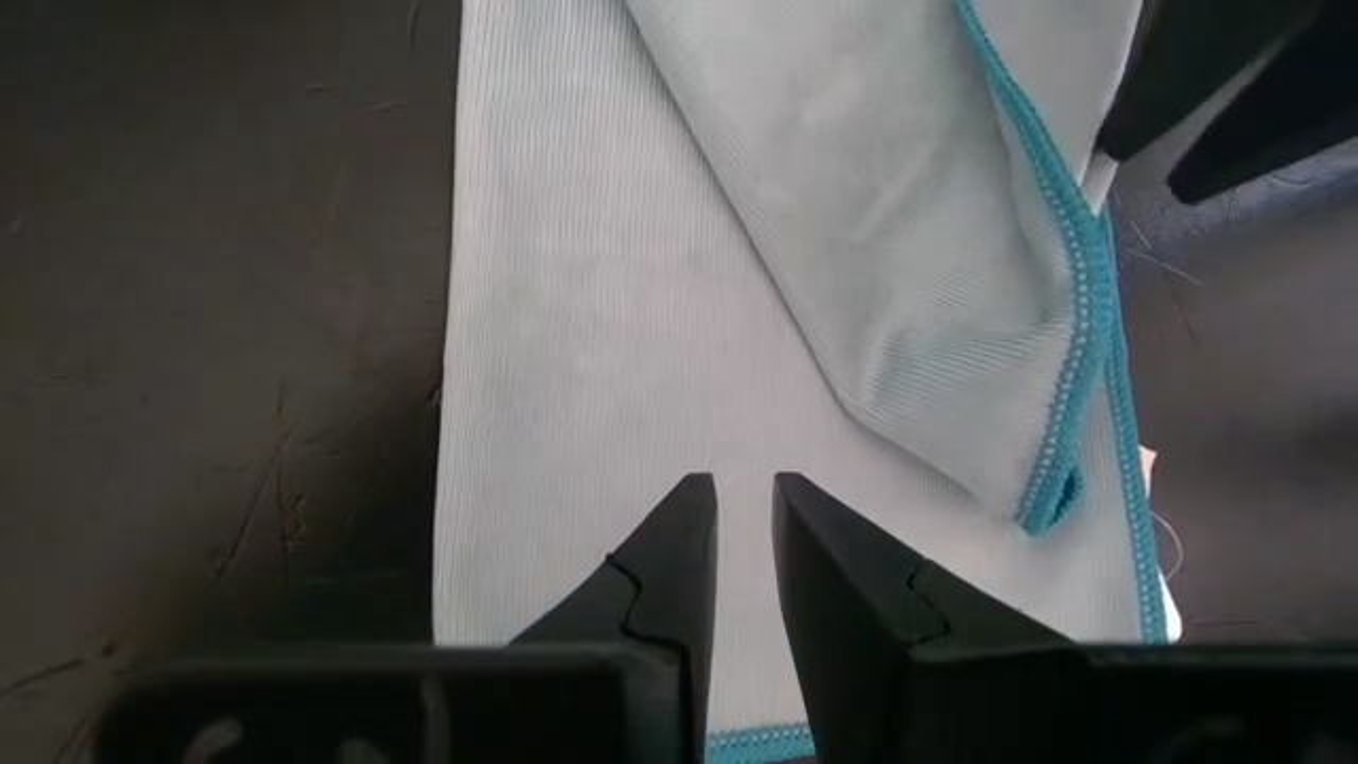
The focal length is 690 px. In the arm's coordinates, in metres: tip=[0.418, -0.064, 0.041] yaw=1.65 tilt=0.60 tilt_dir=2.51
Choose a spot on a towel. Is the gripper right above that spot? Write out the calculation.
Towel: at (635, 425)
Where the gripper would land: (651, 494)
Gap right in the image ≈ -0.004 m
Gap up in the image ≈ 0.014 m
Image right, in the arm's axes = (cos(yaw), sin(yaw)) = (cos(1.65), sin(1.65)) = (-0.079, 0.997)
Image up, in the arm's axes = (-sin(yaw), cos(yaw)) = (-0.997, -0.079)
Move = gap right · image right + gap up · image up = -0.004 · (-0.079, 0.997) + 0.014 · (-0.997, -0.079) = (-0.014, -0.005) m
Goal = tip + move = (0.418, -0.064) + (-0.014, -0.005) = (0.404, -0.069) m
Length of the move = √((-0.014)² + (-0.005)²) = 0.015 m
Lined up (within 0.02 m)? 0.015 < 0.02, so yes
